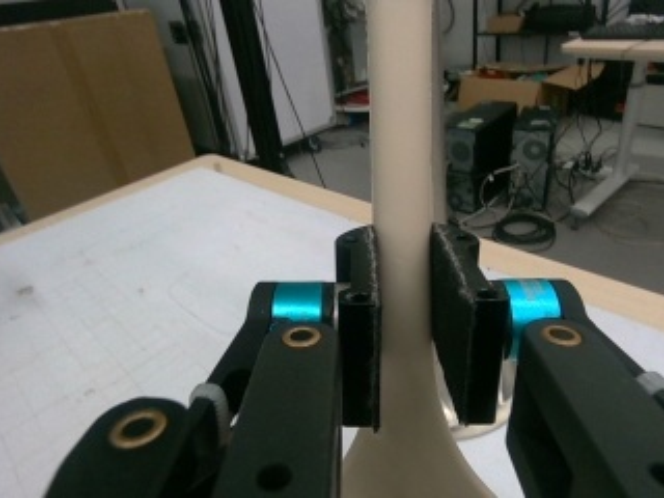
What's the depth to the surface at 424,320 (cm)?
approximately 10 centimetres
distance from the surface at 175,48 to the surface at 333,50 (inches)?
approximately 43 inches
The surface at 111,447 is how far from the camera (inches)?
approximately 2 inches
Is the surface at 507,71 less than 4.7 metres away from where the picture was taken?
yes
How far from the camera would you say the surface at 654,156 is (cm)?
approximately 205 centimetres
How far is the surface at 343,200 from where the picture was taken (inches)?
approximately 27 inches
